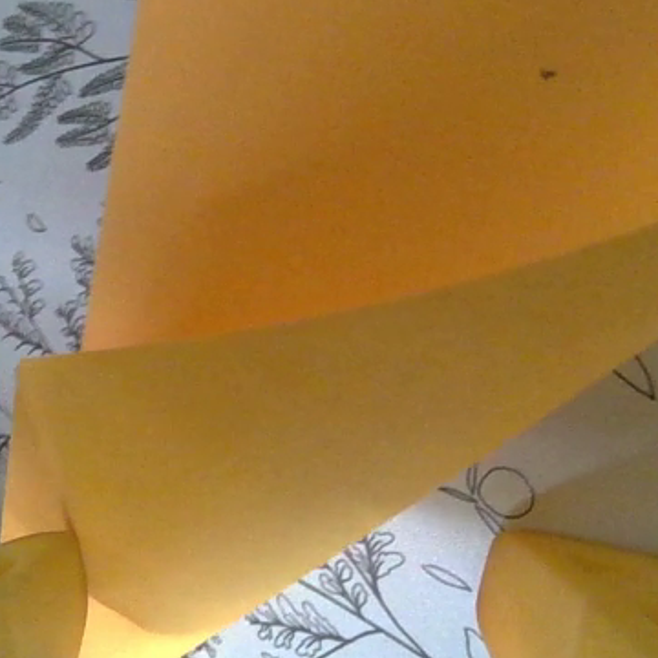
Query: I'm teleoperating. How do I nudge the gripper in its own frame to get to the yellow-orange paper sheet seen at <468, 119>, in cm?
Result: right: 1.9, up: 5.6, forward: 0.9
